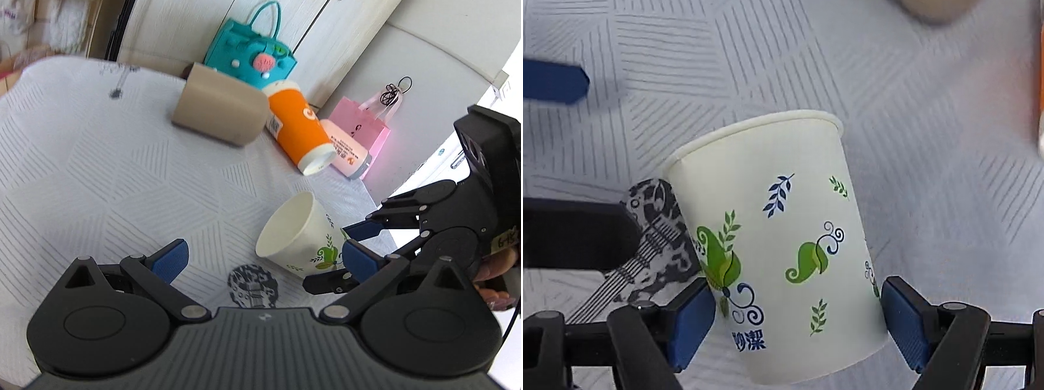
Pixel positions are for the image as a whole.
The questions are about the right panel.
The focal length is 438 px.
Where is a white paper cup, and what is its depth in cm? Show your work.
Position in the image: (786, 243)
Edge pixels: (741, 122), (840, 371)
Apparent size = sqrt((840 - 741)**2 + (371 - 122)**2) = 268 px
True size ~ 7.2 cm
Depth = focal length * true size / apparent size = 438 * 7.2 / 268 = 11.8 cm
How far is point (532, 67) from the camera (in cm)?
13.7
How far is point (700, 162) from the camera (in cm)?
11.2
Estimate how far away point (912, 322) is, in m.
0.101
